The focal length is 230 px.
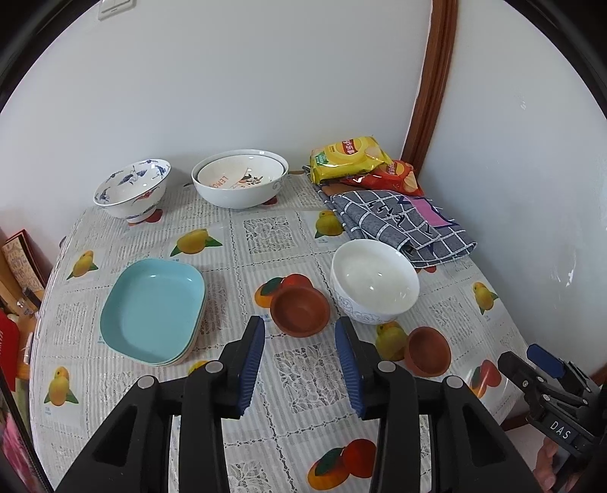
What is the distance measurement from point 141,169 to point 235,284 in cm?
37.8

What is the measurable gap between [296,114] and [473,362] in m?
0.622

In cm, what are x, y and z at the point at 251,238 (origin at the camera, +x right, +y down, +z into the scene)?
(-8.1, -4.3, 38.6)

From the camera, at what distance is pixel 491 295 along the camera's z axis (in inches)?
13.82

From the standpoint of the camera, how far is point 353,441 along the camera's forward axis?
0.197 metres

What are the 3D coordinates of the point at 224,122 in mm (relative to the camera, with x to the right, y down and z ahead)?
(-172, -324, 443)

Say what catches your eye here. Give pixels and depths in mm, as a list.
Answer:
- white bowl (375, 281): 324 mm
- blue-patterned bowl (132, 188): 416 mm
- tabletop (304, 243): 392 mm

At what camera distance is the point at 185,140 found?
436 mm

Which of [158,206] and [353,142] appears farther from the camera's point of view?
[353,142]

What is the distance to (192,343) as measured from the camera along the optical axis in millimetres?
232

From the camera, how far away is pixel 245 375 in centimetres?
7.8

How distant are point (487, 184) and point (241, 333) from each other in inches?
25.31

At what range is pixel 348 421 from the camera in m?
0.213

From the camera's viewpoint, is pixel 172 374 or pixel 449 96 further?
pixel 449 96

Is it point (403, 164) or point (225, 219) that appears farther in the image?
point (403, 164)

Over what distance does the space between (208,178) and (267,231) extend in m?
0.195

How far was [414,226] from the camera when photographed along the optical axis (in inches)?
16.54

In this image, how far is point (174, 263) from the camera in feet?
0.932
